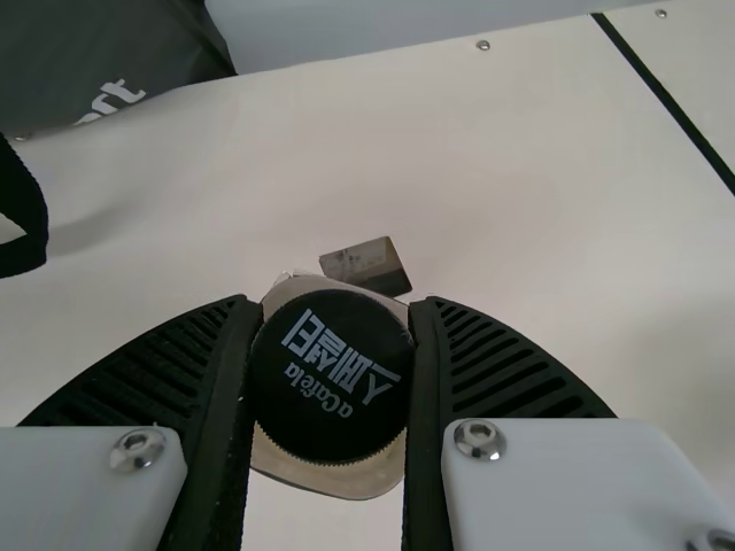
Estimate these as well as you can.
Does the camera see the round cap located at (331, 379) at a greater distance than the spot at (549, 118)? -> No.
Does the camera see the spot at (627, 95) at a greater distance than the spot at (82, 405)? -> Yes.
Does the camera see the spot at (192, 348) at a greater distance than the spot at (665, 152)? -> No.
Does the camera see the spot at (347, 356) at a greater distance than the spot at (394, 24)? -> No.
